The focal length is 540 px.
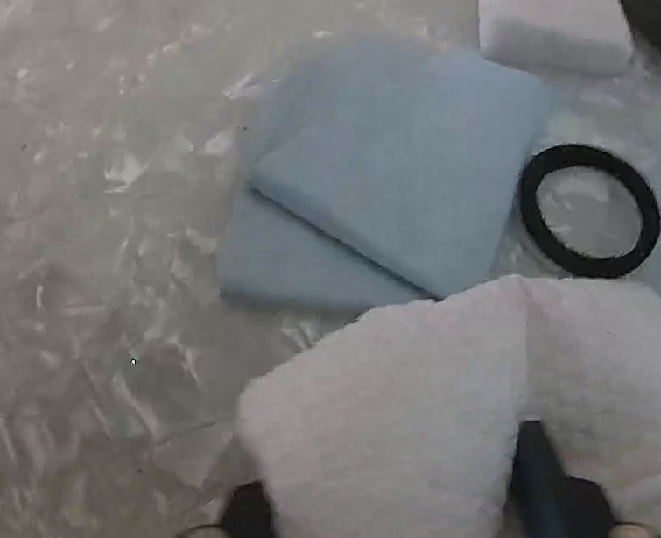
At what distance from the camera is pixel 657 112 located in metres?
0.149

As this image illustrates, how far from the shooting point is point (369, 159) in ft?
0.455

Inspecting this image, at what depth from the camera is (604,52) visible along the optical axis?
14.9cm

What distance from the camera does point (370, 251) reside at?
0.128 metres

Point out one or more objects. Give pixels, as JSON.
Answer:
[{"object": "white foam sheet", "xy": [415, 405]}]

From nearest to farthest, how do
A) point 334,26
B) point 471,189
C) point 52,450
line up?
point 52,450
point 471,189
point 334,26

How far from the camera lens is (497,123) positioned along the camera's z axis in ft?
0.473

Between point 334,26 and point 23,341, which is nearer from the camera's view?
point 23,341

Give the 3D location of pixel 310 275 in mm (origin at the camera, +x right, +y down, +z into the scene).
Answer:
(-5, 2, 125)

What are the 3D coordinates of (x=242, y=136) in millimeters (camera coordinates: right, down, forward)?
(-25, -36, 143)

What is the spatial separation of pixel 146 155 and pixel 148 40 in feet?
0.162

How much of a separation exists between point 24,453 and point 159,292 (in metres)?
0.053

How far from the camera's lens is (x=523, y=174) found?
136 mm

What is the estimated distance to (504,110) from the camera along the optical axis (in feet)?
0.480

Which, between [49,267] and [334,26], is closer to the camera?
[49,267]

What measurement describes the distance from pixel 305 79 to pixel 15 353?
0.110 m

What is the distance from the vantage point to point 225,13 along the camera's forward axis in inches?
6.47

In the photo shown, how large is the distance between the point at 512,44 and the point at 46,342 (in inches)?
6.24
